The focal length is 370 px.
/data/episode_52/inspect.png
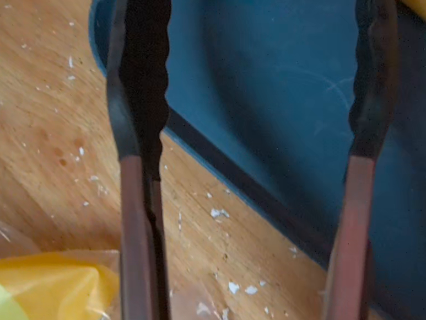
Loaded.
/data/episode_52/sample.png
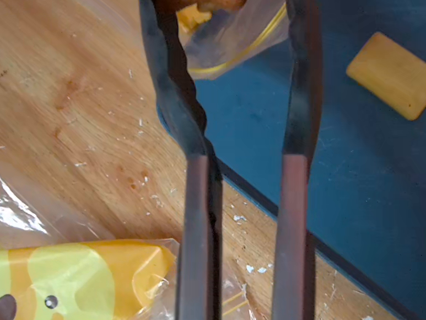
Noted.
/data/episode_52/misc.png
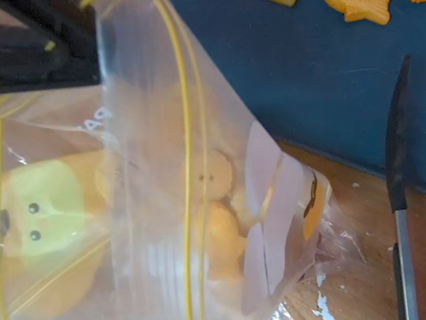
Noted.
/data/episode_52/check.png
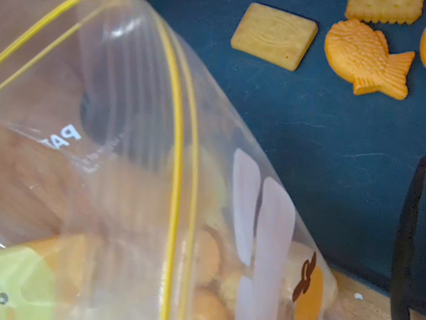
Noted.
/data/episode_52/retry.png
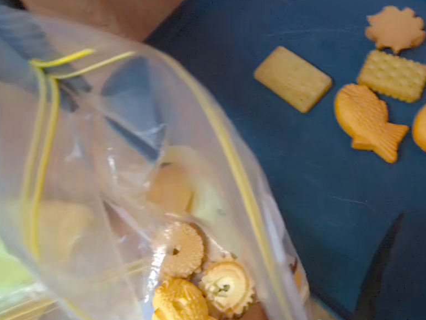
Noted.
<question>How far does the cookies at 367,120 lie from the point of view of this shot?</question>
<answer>I'd estimate 27 centimeters.</answer>
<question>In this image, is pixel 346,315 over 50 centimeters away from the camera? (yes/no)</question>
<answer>No</answer>
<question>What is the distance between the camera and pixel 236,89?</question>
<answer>The camera is 32 centimeters from pixel 236,89.</answer>
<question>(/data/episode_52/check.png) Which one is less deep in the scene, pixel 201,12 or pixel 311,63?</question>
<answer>Pixel 311,63.</answer>
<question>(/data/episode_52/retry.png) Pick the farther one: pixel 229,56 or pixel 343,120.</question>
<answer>Probably pixel 229,56.</answer>
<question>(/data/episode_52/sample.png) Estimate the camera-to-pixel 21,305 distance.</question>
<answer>Maybe 22 centimeters.</answer>
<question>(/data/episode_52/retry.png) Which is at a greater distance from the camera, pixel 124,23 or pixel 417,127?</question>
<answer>Pixel 124,23, by depth.</answer>
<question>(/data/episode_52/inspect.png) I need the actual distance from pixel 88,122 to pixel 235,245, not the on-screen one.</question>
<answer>About 9 centimeters apart.</answer>
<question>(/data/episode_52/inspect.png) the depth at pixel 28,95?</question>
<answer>Approximately 20 centimeters.</answer>
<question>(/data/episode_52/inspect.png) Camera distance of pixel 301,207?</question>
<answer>I'd say 16 centimeters.</answer>
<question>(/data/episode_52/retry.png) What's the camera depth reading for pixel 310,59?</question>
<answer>It's 32 centimeters away.</answer>
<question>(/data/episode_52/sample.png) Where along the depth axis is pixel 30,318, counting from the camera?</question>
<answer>Roughly 22 centimeters.</answer>
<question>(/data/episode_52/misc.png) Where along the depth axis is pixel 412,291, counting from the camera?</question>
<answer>Roughly 20 centimeters.</answer>
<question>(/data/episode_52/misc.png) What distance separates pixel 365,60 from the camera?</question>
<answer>That's 28 centimeters.</answer>
